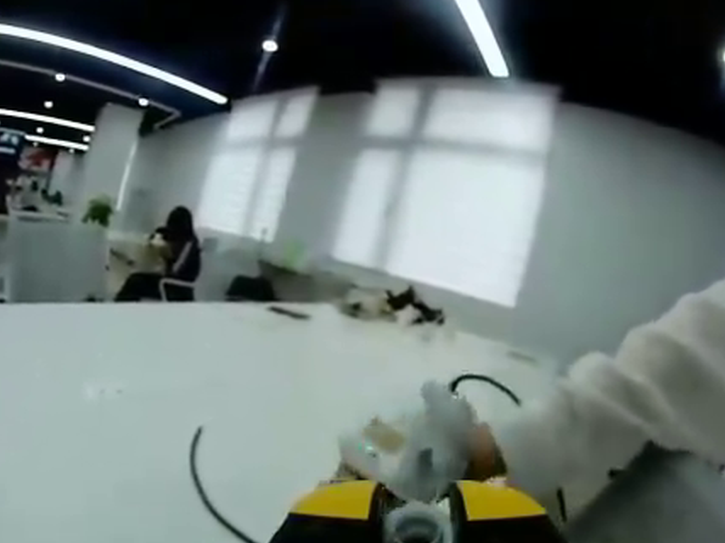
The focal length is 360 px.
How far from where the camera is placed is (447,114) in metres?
2.409

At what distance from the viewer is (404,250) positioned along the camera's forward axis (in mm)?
2487

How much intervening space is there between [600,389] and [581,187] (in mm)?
2177

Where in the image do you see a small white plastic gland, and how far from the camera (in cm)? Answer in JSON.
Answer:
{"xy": [420, 535], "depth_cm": 8.0}

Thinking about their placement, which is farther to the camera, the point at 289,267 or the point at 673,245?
the point at 289,267

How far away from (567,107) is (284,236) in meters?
2.411

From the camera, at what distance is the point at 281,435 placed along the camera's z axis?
1.675 feet

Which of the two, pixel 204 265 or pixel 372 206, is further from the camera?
pixel 372 206

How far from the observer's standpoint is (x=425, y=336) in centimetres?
156.8

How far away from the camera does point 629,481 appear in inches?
7.75

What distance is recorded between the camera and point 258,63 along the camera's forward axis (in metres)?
3.088

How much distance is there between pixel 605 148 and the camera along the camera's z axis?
73.09 inches

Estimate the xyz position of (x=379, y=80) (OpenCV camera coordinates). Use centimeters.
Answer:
(8.9, -160.4, 270.7)

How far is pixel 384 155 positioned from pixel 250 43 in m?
1.777

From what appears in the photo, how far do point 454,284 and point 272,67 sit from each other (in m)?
2.751

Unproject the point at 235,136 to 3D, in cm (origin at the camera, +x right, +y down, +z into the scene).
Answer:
(-136.8, -144.7, 346.7)

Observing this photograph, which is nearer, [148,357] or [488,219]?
[148,357]

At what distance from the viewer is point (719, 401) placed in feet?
0.499
